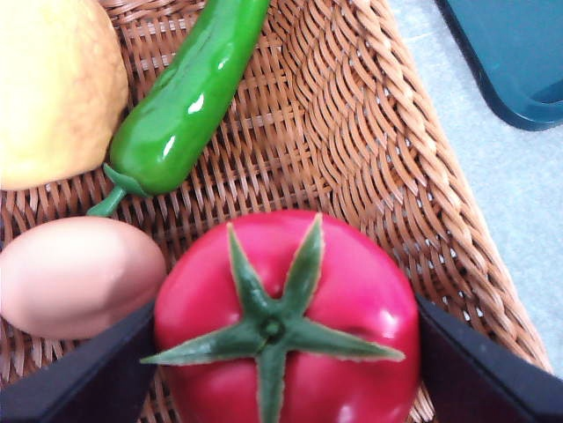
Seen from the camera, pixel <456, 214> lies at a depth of 13.0 centimeters.
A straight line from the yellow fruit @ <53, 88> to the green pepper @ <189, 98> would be 4.8 centimeters long.
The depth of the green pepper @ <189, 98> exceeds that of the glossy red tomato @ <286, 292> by 6.0 centimeters.
